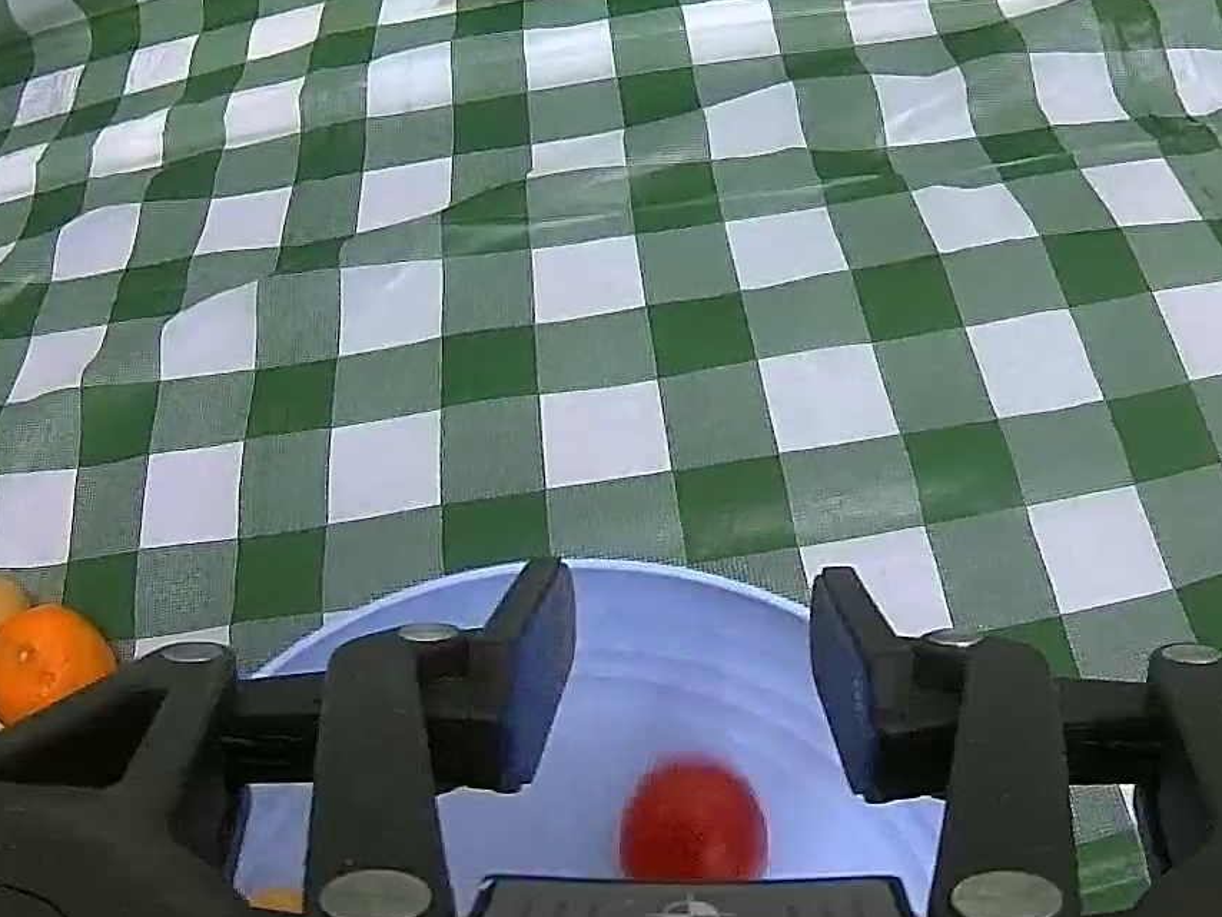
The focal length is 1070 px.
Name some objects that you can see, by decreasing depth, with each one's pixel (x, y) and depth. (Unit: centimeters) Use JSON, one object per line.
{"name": "blue plate", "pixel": [671, 663], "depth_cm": 23.2}
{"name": "red ball", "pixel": [687, 820], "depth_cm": 19.3}

